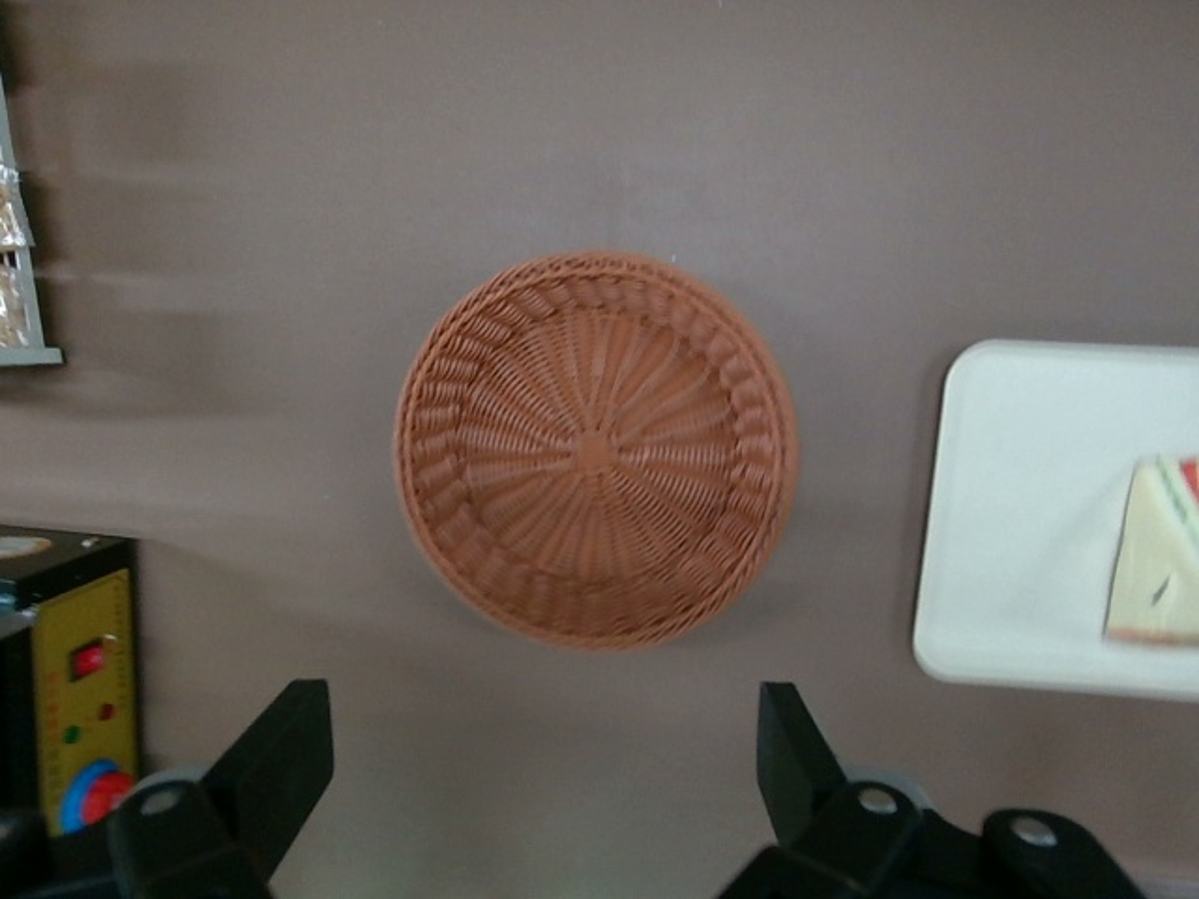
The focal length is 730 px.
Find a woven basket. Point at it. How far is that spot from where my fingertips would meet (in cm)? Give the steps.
Where the fingertips would meet: at (550, 692), depth ≈ 16.3 cm
Woven basket: at (596, 444), depth ≈ 56.5 cm
Forward = object depth - fingertip depth = 56.5 - 16.3 = 40.2 cm
Right of the fingertips ≈ 0.6 cm
Down from the fingertips ≈ -6.4 cm
Total distance = √(forward² + right² + down²) = √(40.2² + 0.6² + (-6.4)²) = 40.7 cm
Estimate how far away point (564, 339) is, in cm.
55.4
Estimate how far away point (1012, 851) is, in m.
0.09
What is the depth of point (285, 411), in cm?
59.7
